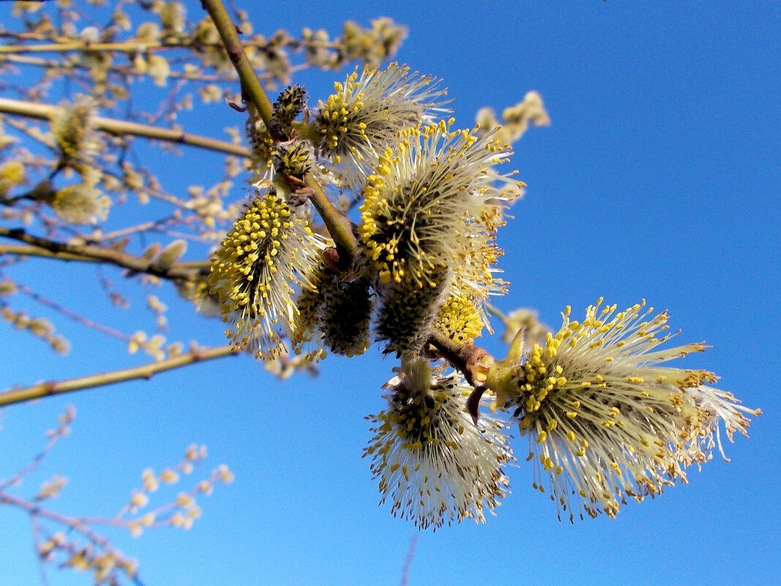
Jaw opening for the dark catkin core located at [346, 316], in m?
0.009 meters.
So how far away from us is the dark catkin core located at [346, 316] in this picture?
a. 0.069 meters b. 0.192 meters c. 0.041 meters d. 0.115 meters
d. 0.115 meters
